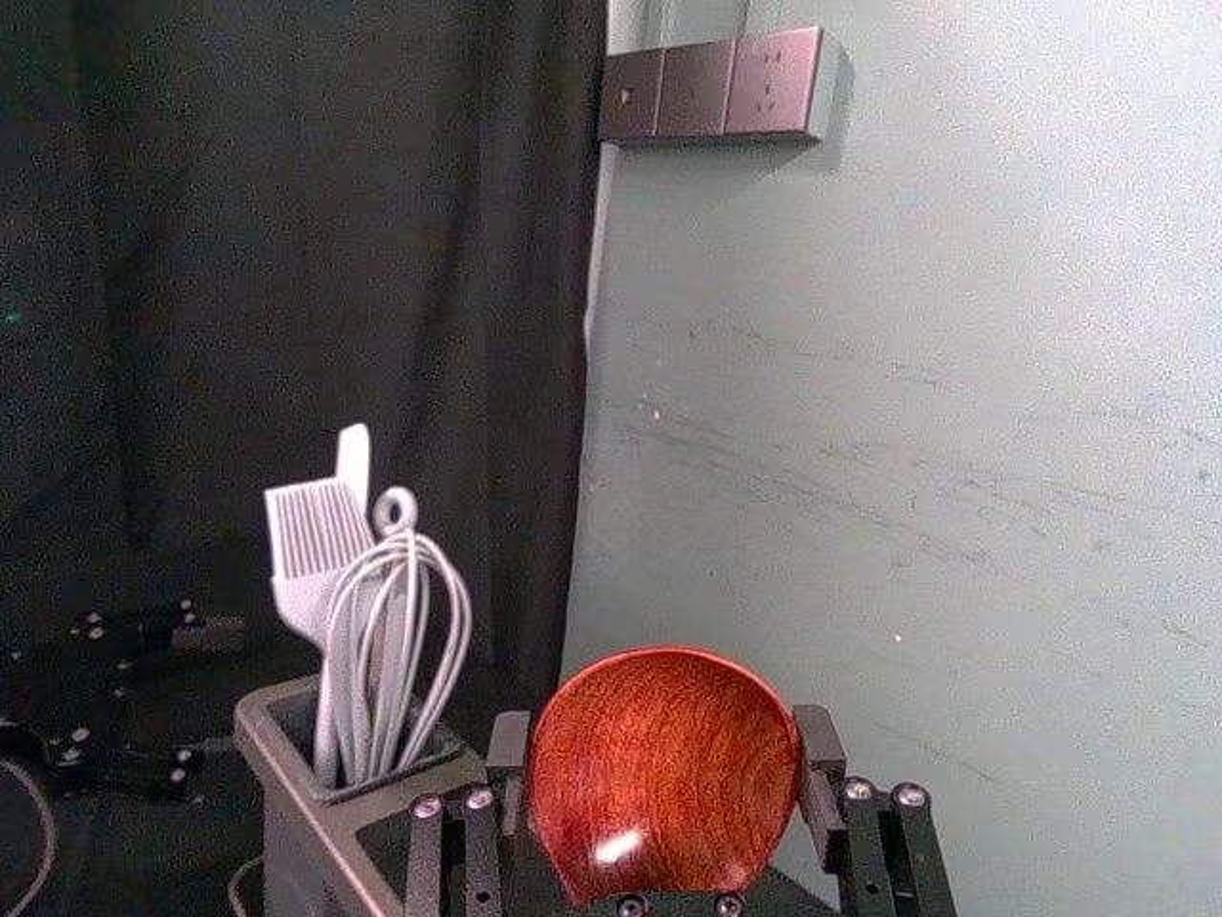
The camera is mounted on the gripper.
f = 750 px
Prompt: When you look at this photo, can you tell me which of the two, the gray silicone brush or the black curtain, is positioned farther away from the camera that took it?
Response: the black curtain

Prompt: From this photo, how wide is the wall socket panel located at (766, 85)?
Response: 8.9cm

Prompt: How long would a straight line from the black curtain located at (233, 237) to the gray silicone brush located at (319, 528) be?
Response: 58.0cm

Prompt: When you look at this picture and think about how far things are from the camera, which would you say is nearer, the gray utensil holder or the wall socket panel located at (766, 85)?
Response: the gray utensil holder

